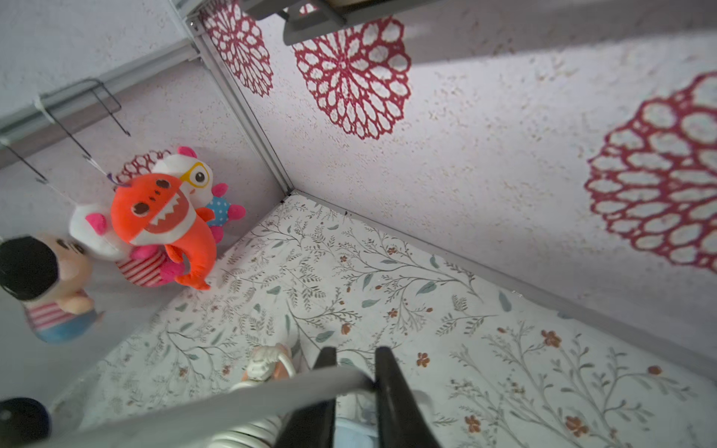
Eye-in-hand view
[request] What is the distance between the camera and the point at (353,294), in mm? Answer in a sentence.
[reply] The range from the camera to the point at (353,294) is 417 millimeters.
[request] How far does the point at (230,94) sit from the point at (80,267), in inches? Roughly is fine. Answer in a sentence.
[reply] The actual distance between the point at (80,267) and the point at (230,94) is close to 17 inches.
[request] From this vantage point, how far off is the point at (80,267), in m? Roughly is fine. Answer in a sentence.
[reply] The z-distance from the camera to the point at (80,267) is 0.42 meters.
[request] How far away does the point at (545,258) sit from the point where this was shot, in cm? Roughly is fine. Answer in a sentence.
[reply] The estimated depth of the point at (545,258) from the camera is 33 centimeters.
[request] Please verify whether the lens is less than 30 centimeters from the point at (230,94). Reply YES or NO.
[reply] NO
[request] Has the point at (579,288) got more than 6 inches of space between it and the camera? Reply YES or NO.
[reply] YES
